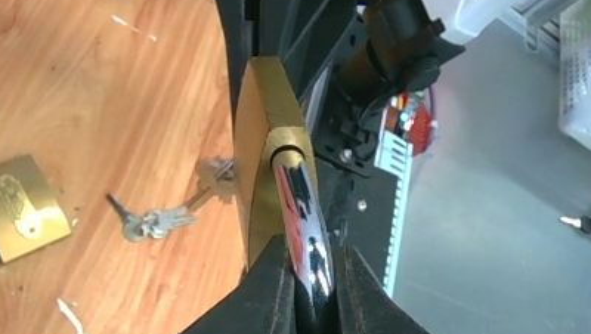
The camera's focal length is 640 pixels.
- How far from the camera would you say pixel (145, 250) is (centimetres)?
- approx. 49.8 centimetres
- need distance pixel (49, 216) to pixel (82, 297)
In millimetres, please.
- approx. 62 millimetres
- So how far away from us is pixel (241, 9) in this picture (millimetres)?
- approx. 204 millimetres
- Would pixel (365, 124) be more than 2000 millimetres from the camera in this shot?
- nope
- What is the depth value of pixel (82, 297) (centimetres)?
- approx. 46.0 centimetres
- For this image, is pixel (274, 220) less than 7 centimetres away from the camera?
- nope
